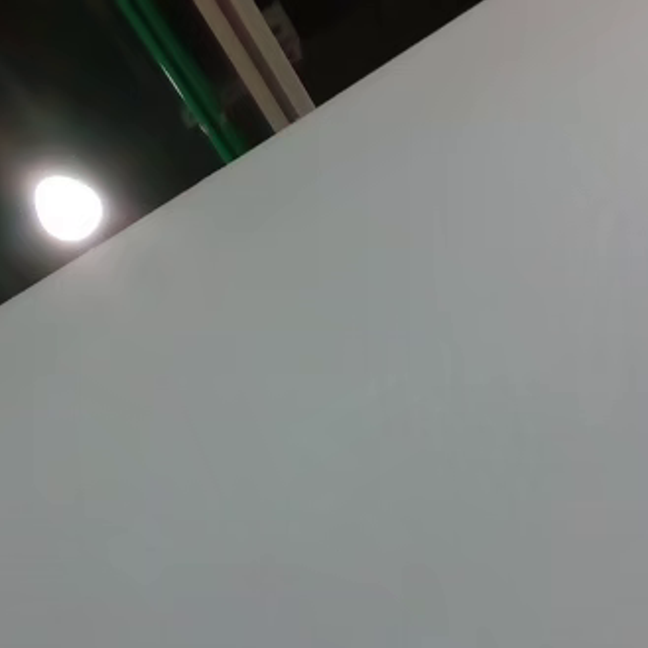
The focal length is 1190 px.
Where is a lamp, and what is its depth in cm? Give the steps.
Position in the image: (65, 205)
Endpoints: (44, 229), (87, 186)
Size in the image = sqrt((87 - 44)^2 + (229 - 186)^2) = 61 px
Physical size ≈ 19.2 cm
Depth = focal length * physical size / size in the image = 1190 * 19.2 / 61 = 374.6 cm
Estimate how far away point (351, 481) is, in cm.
75.1
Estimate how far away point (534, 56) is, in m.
1.090
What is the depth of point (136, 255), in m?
1.222
